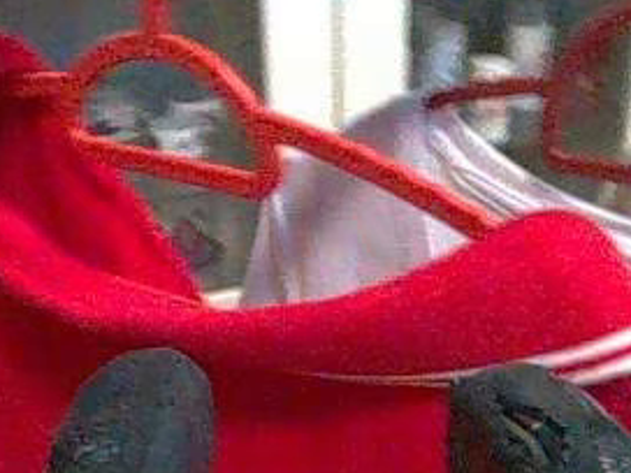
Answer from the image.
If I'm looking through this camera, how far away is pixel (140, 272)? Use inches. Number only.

10.4

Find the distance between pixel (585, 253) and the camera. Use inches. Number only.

7.5

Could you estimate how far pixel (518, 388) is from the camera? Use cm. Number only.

8.7

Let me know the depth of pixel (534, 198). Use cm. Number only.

32.5

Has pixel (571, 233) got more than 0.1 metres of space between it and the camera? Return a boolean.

true

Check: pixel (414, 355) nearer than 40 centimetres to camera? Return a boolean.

true

